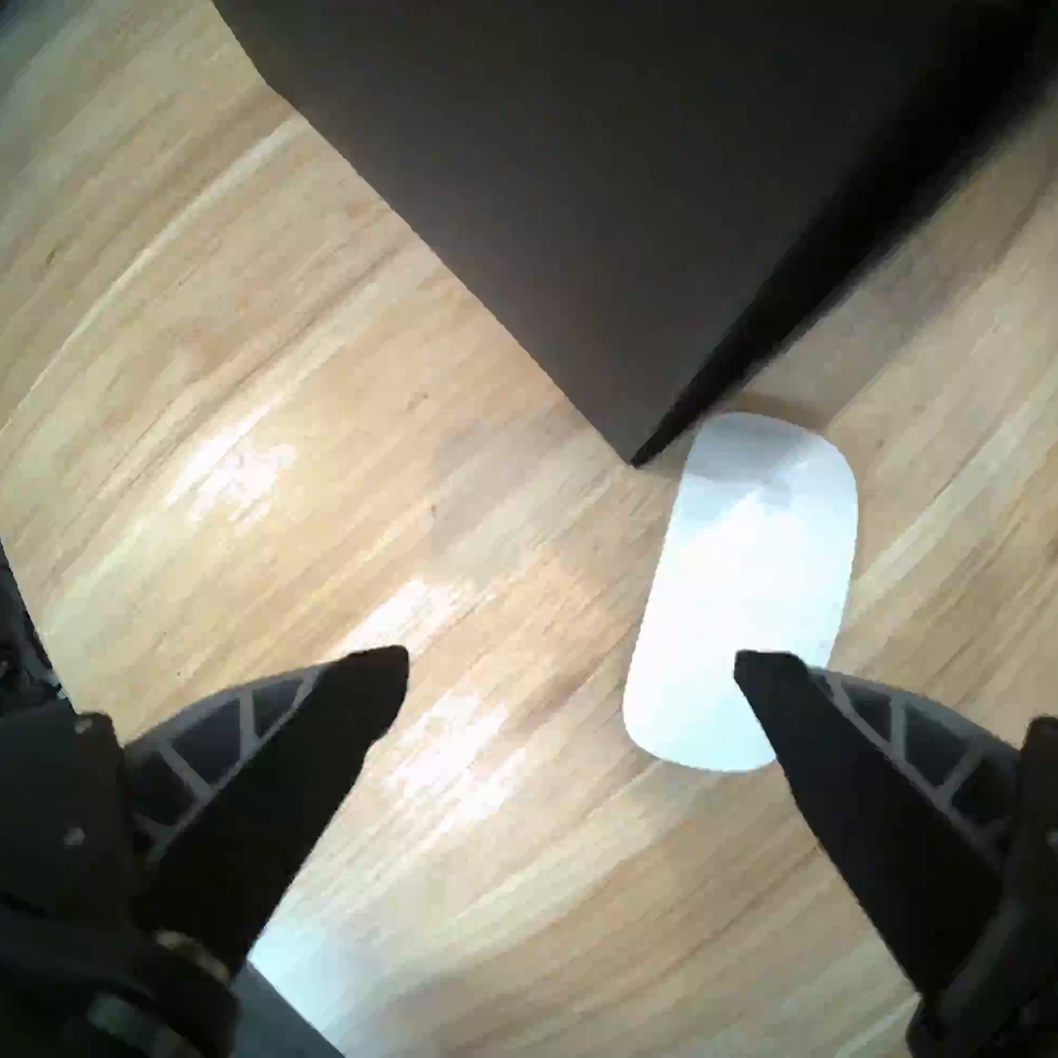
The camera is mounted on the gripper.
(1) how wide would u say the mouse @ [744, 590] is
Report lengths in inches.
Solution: About 2.3 in
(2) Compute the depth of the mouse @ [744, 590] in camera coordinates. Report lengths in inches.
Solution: About 5.9 in
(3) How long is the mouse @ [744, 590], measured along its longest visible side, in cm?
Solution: About 11.1 cm
